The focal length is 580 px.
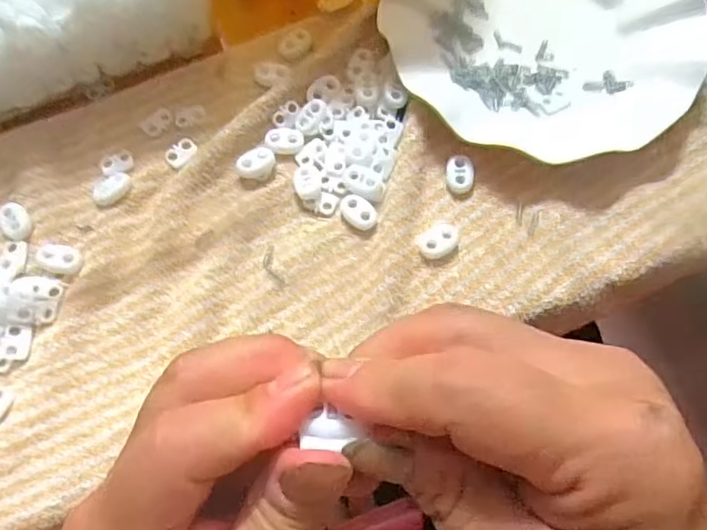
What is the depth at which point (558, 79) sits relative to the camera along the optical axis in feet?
1.143

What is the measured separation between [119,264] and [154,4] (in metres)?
0.139

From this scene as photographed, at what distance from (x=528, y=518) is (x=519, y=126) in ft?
0.815

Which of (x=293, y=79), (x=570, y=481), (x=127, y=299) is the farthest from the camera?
(x=293, y=79)

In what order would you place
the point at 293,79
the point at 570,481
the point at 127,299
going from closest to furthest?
the point at 570,481 → the point at 127,299 → the point at 293,79

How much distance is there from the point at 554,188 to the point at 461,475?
228 mm

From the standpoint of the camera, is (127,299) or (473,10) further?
(473,10)

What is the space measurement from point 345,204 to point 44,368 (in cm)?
17.6

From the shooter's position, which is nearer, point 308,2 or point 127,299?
point 127,299

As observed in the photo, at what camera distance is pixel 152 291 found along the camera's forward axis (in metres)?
0.307

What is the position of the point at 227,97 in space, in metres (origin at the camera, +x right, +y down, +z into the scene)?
(-0.076, -0.101, 0.350)

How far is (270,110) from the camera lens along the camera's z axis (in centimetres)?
33.6

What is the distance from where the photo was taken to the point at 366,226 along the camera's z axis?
0.316m

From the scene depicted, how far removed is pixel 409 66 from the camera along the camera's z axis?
0.334 metres

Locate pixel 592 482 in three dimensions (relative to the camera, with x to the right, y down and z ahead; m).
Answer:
(0.048, 0.044, 0.118)

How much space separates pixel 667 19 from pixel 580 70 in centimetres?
5.9

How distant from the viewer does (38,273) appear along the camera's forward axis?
31.3 centimetres

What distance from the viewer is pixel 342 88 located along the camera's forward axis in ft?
1.137

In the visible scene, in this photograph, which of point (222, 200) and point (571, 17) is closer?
point (222, 200)

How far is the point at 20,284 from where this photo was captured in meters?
0.305

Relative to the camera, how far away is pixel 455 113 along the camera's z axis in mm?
328

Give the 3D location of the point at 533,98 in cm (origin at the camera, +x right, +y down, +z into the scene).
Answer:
(10.6, -9.8, 34.4)

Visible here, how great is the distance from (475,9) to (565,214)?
5.83 inches
